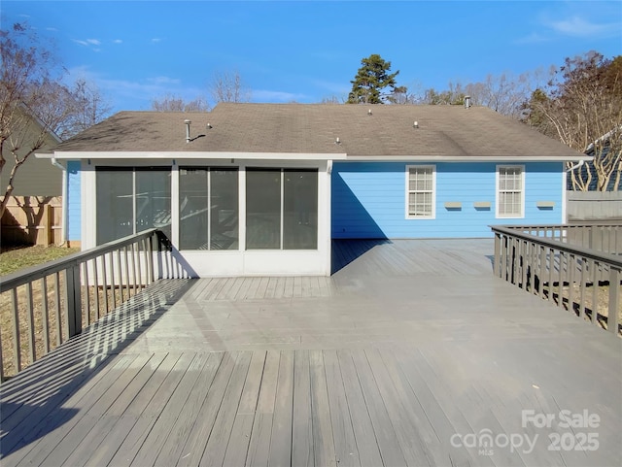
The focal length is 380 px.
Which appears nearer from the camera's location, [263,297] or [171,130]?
[263,297]

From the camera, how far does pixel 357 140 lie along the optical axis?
10773 mm

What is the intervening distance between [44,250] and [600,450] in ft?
39.3

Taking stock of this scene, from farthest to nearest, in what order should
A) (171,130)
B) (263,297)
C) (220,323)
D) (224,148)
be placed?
(171,130) → (224,148) → (263,297) → (220,323)

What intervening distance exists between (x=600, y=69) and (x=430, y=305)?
776 inches

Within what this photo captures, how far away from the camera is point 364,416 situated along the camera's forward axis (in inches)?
90.3

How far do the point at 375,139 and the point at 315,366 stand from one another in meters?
8.93

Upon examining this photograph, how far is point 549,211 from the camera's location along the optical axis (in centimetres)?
1058

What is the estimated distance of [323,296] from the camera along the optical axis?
5.05m

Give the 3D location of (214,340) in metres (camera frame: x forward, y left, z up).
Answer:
(3.55, 0.90, -1.00)

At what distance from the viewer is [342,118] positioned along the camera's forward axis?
12.6m

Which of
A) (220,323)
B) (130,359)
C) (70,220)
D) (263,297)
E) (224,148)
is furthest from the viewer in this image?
(70,220)

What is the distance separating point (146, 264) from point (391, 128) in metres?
8.52

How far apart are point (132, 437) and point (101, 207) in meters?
4.86

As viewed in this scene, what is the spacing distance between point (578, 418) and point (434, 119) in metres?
11.7

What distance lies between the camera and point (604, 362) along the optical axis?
3.00m

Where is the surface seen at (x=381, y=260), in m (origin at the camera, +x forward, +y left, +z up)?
(7.43, -1.37, -0.53)

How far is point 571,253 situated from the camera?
4508 millimetres

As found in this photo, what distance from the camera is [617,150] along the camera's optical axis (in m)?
15.9

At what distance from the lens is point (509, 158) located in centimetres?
998

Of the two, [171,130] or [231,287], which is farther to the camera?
[171,130]

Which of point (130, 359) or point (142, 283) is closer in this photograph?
point (130, 359)

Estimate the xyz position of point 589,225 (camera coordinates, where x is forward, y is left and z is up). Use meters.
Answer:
(6.27, -4.58, 0.13)
